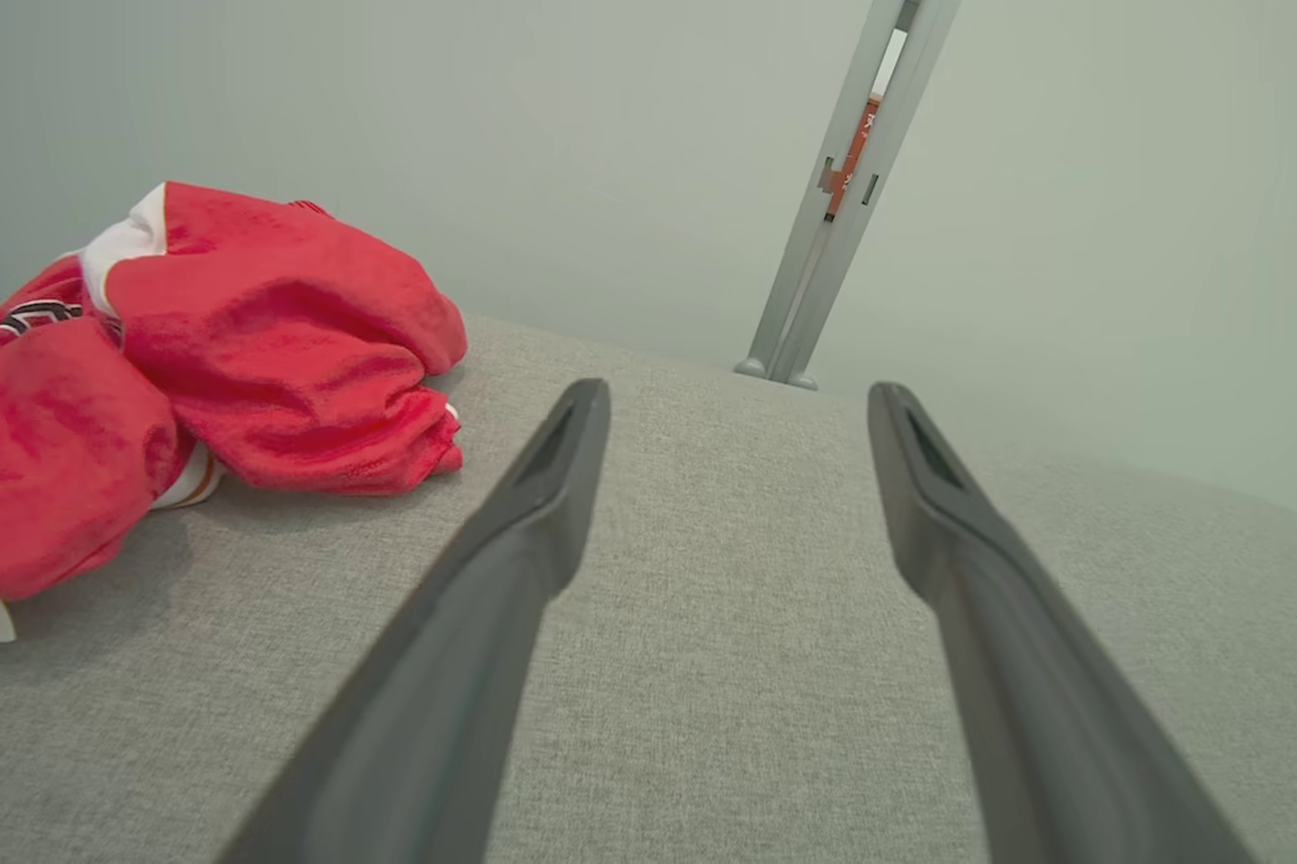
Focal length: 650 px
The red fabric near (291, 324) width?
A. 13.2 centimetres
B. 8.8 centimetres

A

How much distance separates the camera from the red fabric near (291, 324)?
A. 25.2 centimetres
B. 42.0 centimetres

A

